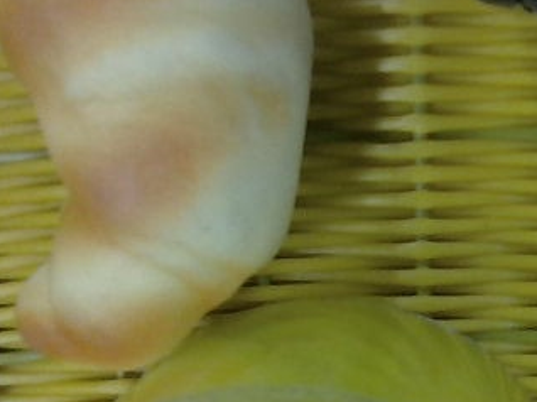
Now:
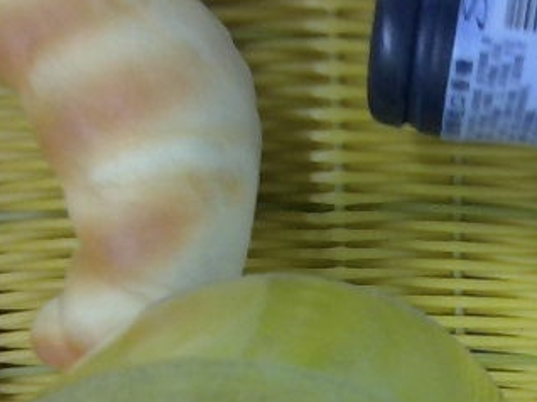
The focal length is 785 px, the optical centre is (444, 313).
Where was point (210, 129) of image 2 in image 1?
[234, 12]
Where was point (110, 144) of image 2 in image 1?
[90, 37]
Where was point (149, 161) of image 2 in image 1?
[147, 61]
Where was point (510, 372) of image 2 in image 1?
out of view
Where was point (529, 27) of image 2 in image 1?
out of view
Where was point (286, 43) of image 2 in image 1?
out of view
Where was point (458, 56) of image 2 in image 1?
out of view
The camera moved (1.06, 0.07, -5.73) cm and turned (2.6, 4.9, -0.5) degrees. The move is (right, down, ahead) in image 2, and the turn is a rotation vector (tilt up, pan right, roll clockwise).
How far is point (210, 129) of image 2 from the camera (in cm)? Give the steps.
Match in image 1: (234, 12)
Lens distortion: small
Without the rotation = (234, 12) rotated by (-2.6, -4.9, 0.5) degrees = (167, 43)
Disparity in y = 43 − 129 = -86 px
Pixels from centre = 43 − 313 = -270 px
Depth = (focal length × move down − pixels from centre × move ahead) ÷ disparity = (785 × 0.07 − (-270) × (-5.73)) ÷ (-86) = (54.95 − 1547.1) ÷ (-86) = -1492.15 ÷ (-86) = 17.4 cm
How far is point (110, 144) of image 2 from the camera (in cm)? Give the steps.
Match in image 1: (90, 37)
Lens distortion: small
Without the rotation = (90, 37) rotated by (-2.6, -4.9, 0.5) degrees = (14, 62)
Disparity in x = 14 − 110 = -96 px
Pixels from centre = 14 − 444 = -430 px
Depth = (focal length × move right − pixels from centre × move ahead) ÷ disparity = (785 × 1.06 − (-430) × (-5.73)) ÷ (-96) = (832.1 − 2463.9) ÷ (-96) = -1631.8 ÷ (-96) = 17.0 cm
